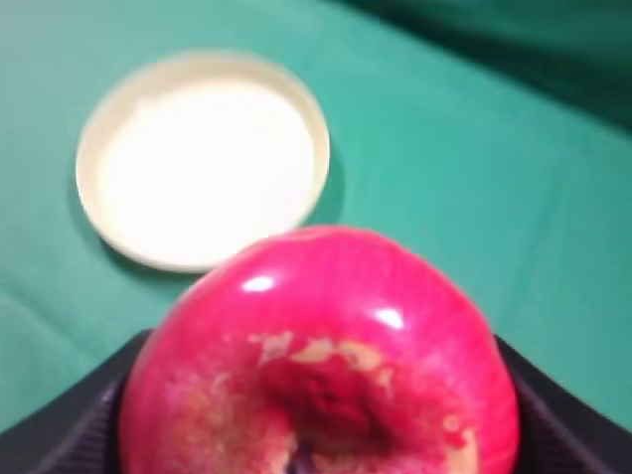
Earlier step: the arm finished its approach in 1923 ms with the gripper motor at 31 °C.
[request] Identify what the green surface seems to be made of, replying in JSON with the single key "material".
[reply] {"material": "fabric"}
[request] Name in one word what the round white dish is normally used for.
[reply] Serving
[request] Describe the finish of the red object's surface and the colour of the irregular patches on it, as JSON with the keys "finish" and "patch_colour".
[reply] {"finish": "glossy", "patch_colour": "pale yellow"}
[request] How far does the spot located at 202,159 lie from the point of view of this shot?
[reply] about 15.1 in
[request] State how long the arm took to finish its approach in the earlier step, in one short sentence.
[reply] The arm finished its approach in 1923 ms.
[request] What's the distance from my viewpoint to the apple located at 321,358?
[reply] about 2.9 in
